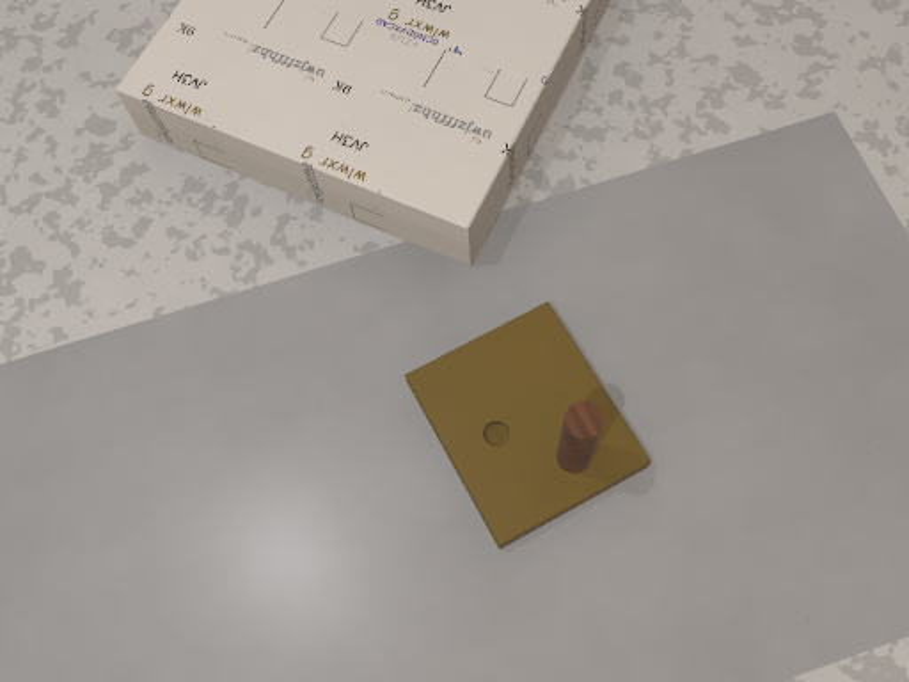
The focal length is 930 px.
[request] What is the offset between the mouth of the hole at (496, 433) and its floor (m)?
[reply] 0.004 m
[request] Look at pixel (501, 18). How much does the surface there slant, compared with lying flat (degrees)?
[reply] 0 degrees
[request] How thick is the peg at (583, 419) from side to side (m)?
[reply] 0.013 m
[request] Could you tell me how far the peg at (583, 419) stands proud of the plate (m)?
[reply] 0.044 m
